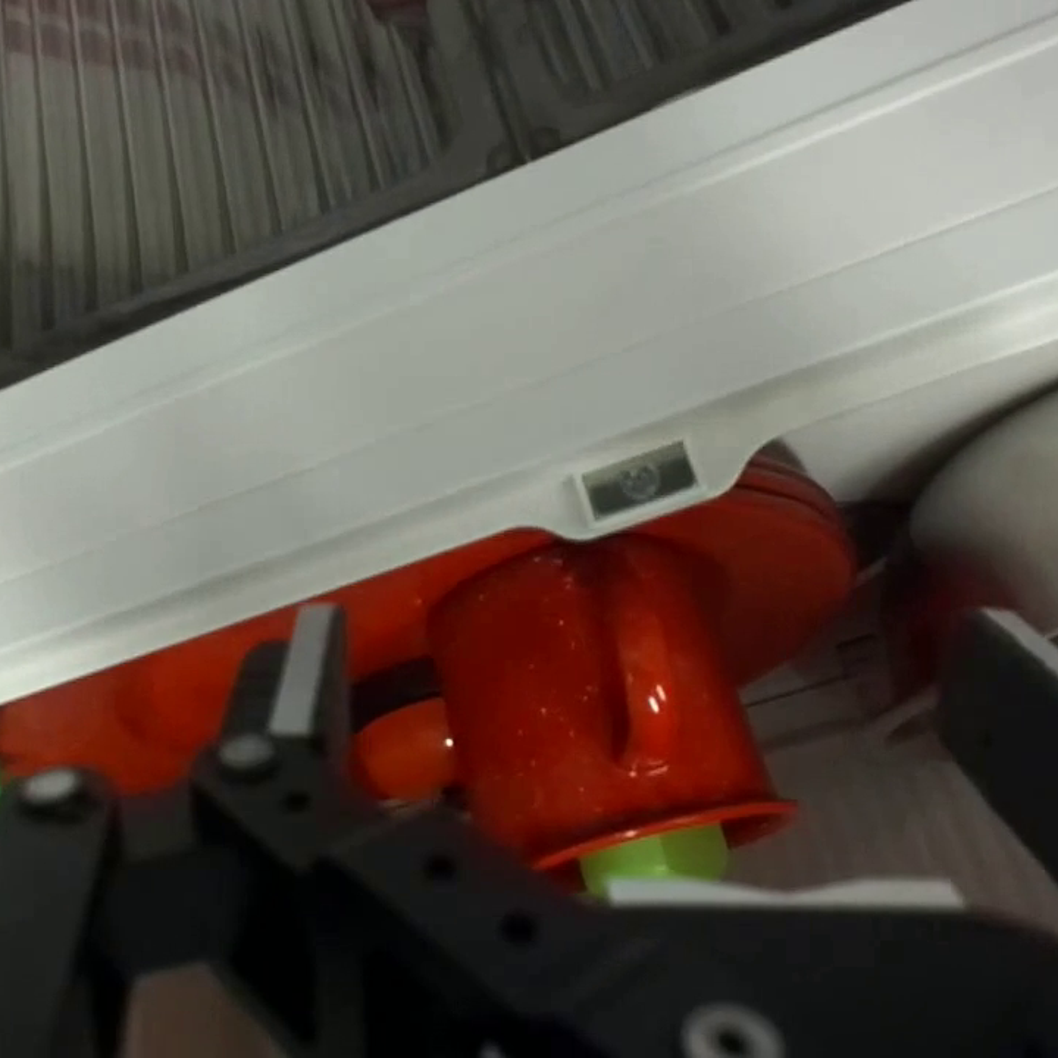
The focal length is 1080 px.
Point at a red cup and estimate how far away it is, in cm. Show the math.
Position in the image: (606, 754)
Endpoints: (530, 552), (640, 836)
Span in pixels = √((640 - 530)² + (836 - 552)²) = 305 px
Actual span ≈ 7.9 cm
Distance = focal length · actual span / span in pixels = 1080 · 7.9 / 305 = 28.0 cm
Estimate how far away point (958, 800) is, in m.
0.40
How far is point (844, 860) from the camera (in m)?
0.40
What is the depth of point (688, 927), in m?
0.09
